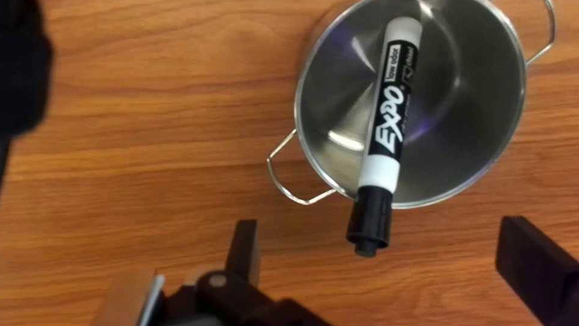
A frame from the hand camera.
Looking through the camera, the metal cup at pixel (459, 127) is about 8.9 in away.
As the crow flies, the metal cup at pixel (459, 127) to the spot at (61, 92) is 8.8 in.
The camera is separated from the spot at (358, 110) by 10.1 in.
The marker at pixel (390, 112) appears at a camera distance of 8.2 in.
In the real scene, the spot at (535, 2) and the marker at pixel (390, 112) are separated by 4.4 in, point to point.
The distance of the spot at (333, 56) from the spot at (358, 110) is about 1.8 in.
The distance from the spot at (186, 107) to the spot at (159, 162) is 1.6 in.
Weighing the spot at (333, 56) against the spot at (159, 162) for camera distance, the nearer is the spot at (333, 56).
